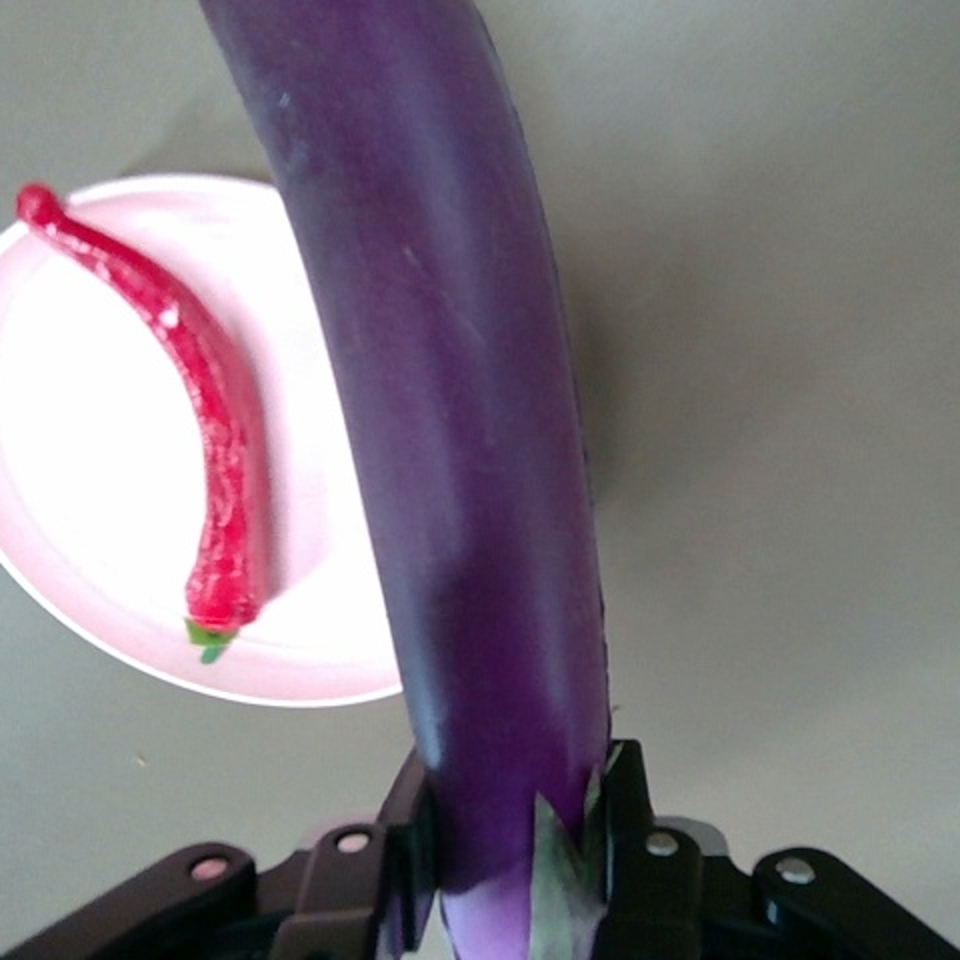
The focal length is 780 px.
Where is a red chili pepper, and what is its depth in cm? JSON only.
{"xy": [229, 589], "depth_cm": 27.4}
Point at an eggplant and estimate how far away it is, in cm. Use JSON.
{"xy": [379, 105], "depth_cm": 10.2}
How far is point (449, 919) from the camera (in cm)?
13.8
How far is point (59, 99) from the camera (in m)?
0.23
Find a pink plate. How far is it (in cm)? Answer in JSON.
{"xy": [69, 439], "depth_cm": 27.0}
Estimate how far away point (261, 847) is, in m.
0.39
